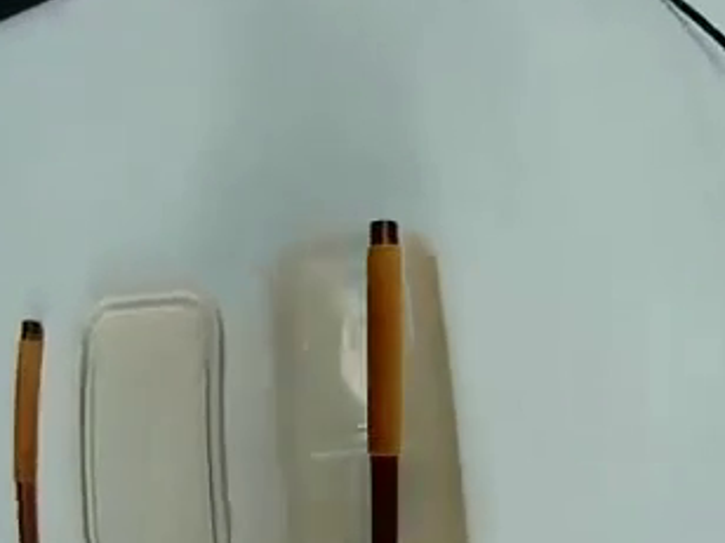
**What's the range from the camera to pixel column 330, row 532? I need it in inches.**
Around 5.5 inches

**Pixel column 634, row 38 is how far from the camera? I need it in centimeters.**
Around 22.8 centimeters

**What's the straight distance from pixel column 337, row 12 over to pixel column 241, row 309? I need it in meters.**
Around 0.157 meters

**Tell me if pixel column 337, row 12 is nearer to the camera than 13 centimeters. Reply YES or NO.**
NO

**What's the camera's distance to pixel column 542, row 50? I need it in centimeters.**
Around 21.8 centimeters

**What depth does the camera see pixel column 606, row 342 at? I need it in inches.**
Around 6.5 inches

